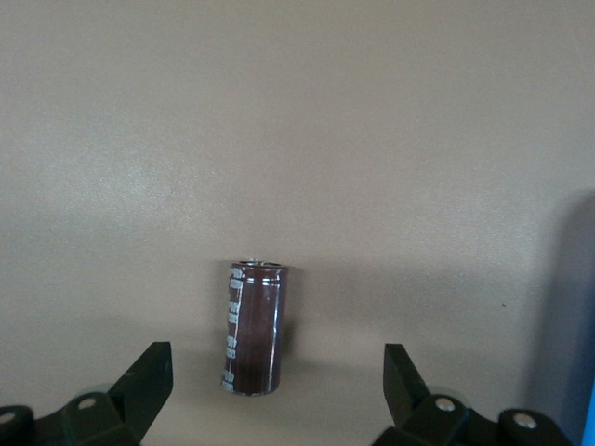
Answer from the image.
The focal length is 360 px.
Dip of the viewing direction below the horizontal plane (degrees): 87°
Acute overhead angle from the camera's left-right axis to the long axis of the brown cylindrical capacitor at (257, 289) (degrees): 86°
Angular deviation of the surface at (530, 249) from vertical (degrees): 90°
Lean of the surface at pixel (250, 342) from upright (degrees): 86°
